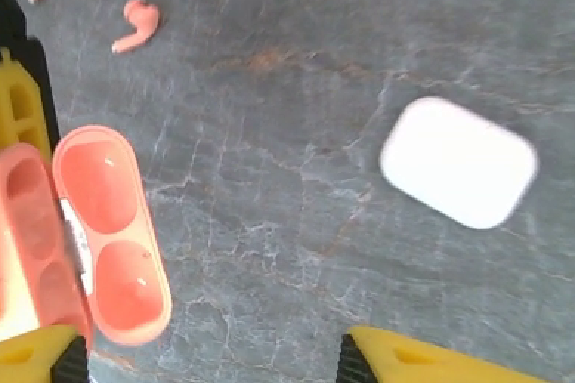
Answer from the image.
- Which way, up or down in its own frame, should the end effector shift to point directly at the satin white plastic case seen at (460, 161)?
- down
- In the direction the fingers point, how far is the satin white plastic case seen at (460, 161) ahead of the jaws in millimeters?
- roughly 146 mm
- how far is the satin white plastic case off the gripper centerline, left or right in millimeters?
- right by 105 mm
